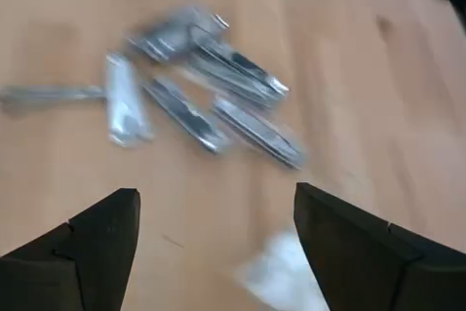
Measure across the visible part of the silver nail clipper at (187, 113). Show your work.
Real size ≈ 7.9 cm
Endpoints: (151, 81), (226, 148)
Size in pixels = √((226 − 151)² + (148 − 81)²) = 101 px
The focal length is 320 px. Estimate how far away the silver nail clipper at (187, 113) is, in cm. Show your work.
Distance from the camera = focal length × real size / size in pixels = 320 × 7.9 / 101 = 25.0 cm
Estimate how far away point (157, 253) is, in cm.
20.0
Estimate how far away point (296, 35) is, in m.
0.288
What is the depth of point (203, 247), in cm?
20.4
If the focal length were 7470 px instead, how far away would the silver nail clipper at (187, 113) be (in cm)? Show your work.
Distance from the camera = focal length × real size / size in pixels = 7470 × 7.9 / 101 = 584.3 cm
